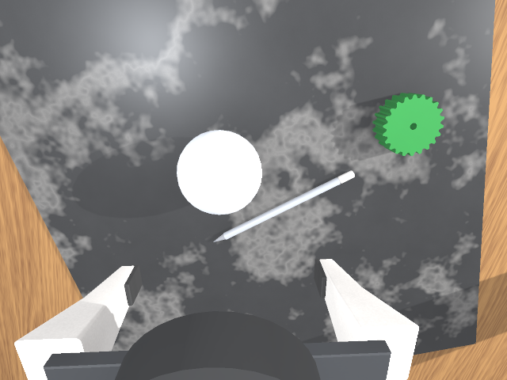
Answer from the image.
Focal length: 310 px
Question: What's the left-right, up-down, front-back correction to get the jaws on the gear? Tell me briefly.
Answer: Looks like 5.5 inches to the right, 2.2 inches up and 4.5 inches forward.

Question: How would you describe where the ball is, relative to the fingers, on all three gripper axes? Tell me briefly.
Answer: The fingertips need to go 0.3 inches to the left, 1.2 inches up and 2.9 inches forward.

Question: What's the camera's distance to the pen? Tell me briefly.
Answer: Looks like 11.4 inches.

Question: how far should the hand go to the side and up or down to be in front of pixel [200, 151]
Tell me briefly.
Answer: It needs 0.9 inches to the left and 1.6 inches up.

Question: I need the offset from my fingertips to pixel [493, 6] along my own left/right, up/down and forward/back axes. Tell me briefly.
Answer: To get to pixel [493, 6]: 8.0 inches to the right, 5.6 inches up and 5.4 inches forward.

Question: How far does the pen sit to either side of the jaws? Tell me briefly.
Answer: Around 1.9 inches to the right.

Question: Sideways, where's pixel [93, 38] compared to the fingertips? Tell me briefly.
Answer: For pixel [93, 38]: 4.2 inches to the left.

